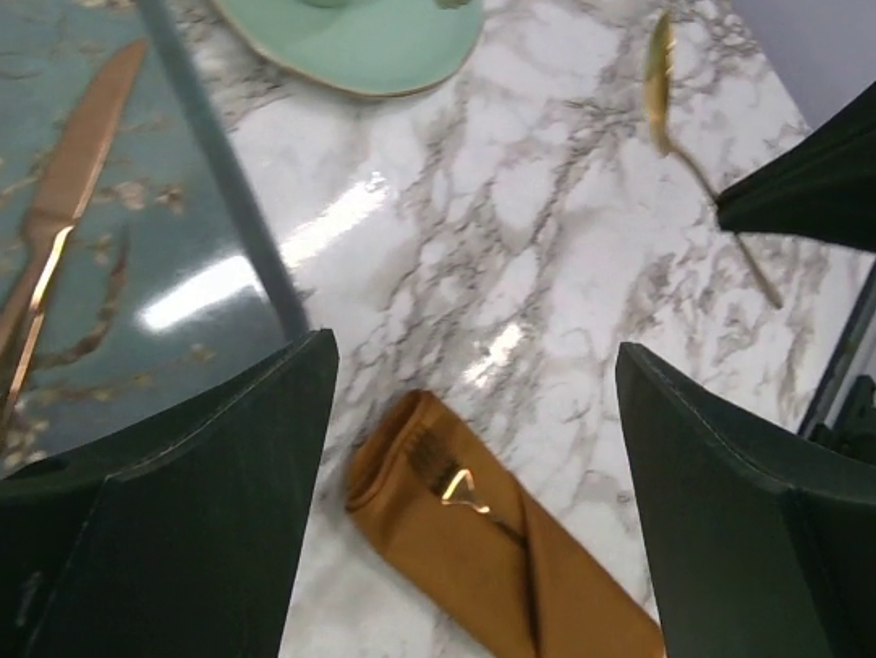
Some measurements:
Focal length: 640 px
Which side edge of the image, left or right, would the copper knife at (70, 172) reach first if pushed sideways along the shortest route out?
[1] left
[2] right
1
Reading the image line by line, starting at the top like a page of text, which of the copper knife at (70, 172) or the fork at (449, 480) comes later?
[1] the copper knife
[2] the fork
2
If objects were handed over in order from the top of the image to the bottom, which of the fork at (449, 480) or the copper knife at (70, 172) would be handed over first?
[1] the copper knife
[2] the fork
1
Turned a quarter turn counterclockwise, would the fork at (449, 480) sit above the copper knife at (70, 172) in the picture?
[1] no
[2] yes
2
